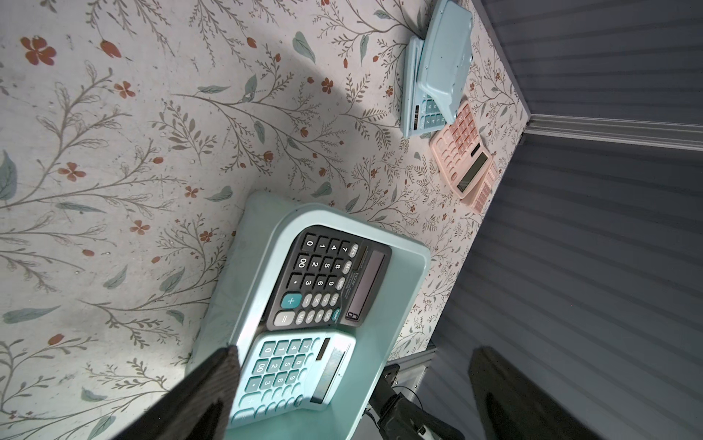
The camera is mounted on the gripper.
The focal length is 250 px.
Relative to my fingers, the black calculator is on my left.
Projected onto the approach axis, the distance from the fingertips to the black calculator comes to 17.0 centimeters.
